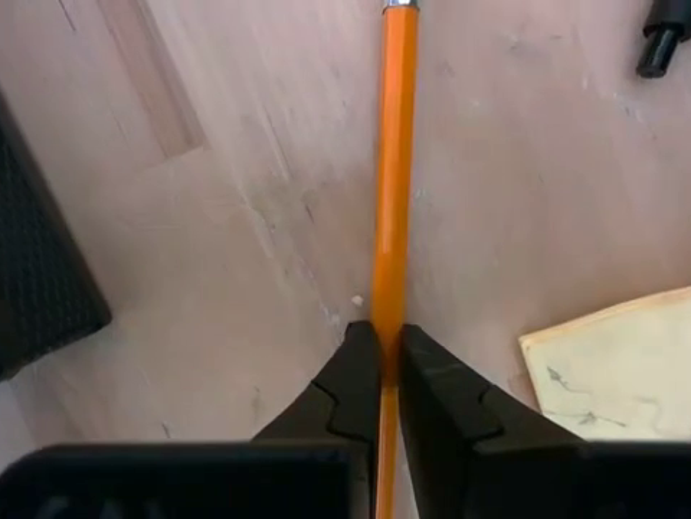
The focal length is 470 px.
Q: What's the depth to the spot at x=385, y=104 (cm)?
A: 10.6 centimeters
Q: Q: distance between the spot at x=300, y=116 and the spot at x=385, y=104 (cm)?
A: 2.0 centimeters
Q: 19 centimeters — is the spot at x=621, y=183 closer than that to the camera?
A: yes
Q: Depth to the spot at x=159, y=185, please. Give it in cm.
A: 11.2 centimeters
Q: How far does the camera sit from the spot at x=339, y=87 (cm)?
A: 11.0 centimeters
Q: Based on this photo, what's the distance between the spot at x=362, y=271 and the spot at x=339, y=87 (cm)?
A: 4.4 centimeters
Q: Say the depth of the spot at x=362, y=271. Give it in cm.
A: 11.2 centimeters
